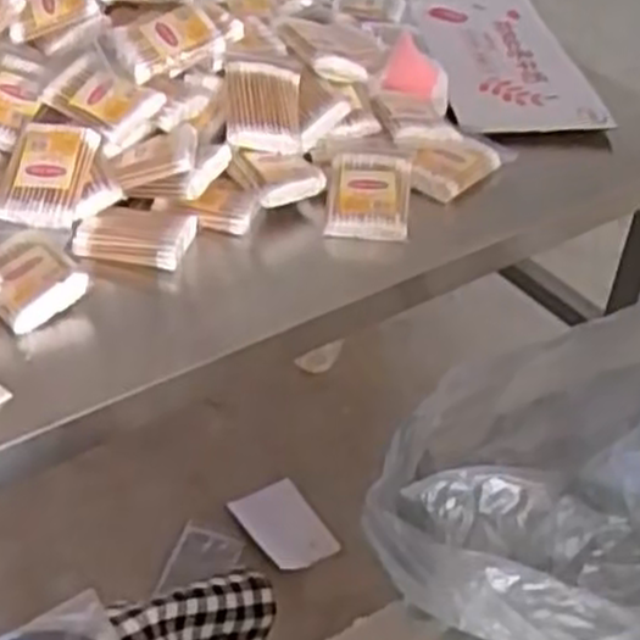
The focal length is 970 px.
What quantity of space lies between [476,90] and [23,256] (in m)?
0.45

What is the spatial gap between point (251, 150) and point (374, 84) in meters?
0.14

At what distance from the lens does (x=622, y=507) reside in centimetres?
43.8

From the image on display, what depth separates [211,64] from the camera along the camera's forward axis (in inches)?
28.30

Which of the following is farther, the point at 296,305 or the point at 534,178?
the point at 534,178

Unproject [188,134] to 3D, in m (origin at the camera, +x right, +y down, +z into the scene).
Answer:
(-0.098, -0.138, 0.703)

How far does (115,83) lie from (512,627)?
44.6cm

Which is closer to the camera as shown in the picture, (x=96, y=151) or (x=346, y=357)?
(x=96, y=151)

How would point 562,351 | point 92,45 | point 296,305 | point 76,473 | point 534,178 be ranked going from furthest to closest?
point 76,473 → point 534,178 → point 92,45 → point 296,305 → point 562,351

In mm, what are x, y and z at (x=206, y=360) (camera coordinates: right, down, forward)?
(-69, 24, 587)

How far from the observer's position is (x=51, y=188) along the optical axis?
2.074 ft

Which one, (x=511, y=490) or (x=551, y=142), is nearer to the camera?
(x=511, y=490)

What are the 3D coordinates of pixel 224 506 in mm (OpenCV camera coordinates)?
(-107, 204, 1092)

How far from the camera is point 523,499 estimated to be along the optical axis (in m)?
0.47

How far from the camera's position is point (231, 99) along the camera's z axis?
0.73 metres

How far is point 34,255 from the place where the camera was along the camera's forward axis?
24.01 inches

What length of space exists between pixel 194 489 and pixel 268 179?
0.52 metres

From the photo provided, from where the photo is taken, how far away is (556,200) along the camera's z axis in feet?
2.48

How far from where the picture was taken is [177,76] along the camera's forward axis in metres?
0.72

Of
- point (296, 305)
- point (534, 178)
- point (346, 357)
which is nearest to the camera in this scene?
point (296, 305)

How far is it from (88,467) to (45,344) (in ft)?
1.83

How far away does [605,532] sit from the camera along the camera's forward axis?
0.45 meters

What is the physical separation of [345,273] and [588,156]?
10.88 inches
